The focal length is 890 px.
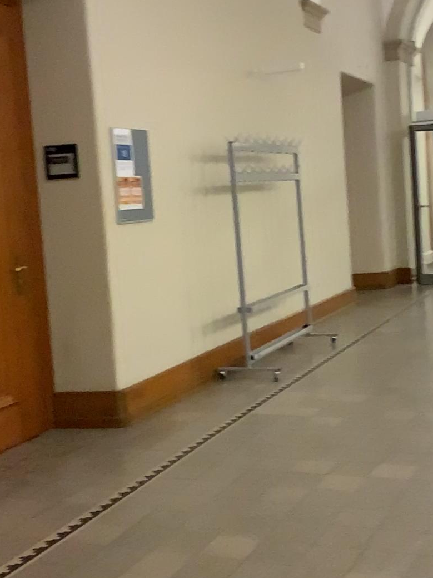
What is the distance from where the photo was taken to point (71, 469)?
455cm

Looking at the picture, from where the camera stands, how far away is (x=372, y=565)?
123 inches

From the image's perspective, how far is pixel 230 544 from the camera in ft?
11.2

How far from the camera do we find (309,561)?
10.5 ft

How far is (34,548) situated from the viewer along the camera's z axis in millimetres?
3532

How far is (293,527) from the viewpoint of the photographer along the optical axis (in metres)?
3.53

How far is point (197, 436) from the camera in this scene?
500 cm
